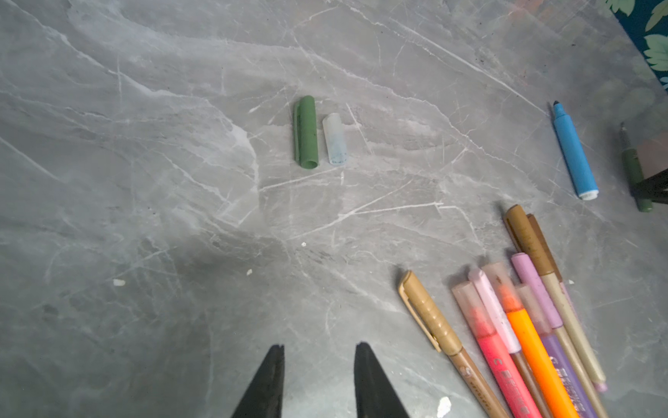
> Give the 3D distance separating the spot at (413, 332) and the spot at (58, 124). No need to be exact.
It comes to 27 centimeters.
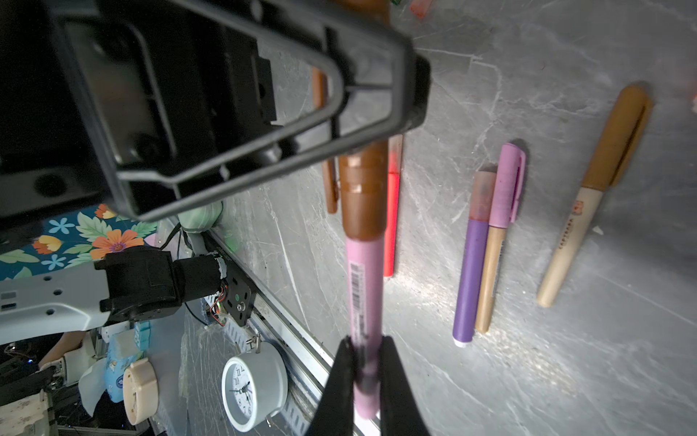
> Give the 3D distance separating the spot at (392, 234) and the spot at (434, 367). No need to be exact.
It comes to 12 centimeters.
